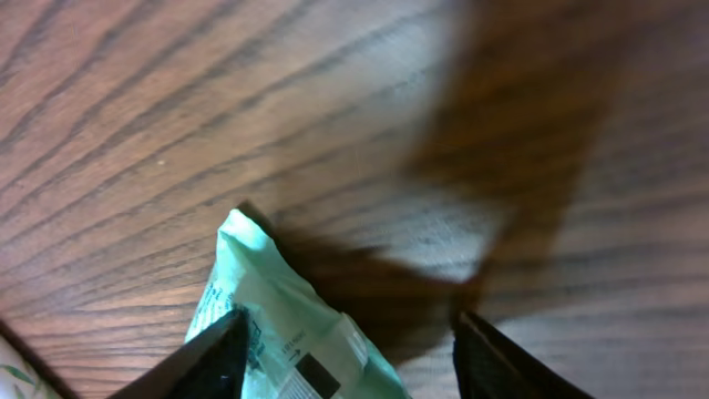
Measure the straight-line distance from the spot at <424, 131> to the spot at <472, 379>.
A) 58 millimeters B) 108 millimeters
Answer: A
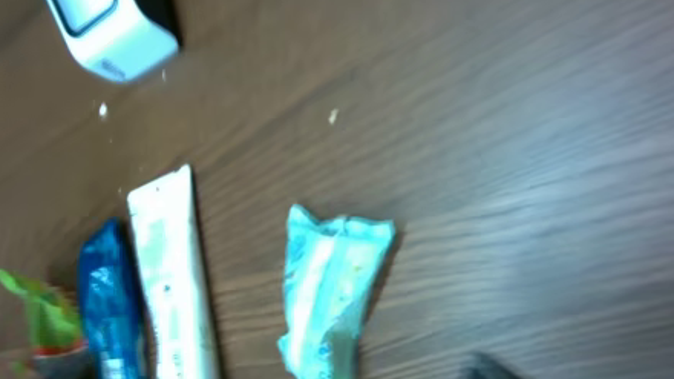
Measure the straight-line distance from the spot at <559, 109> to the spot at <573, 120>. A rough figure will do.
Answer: 10 millimeters
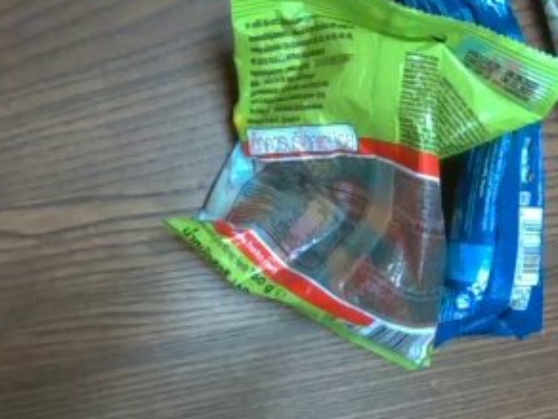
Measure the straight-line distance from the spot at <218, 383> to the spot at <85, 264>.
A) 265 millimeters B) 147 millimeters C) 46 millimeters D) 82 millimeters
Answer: D
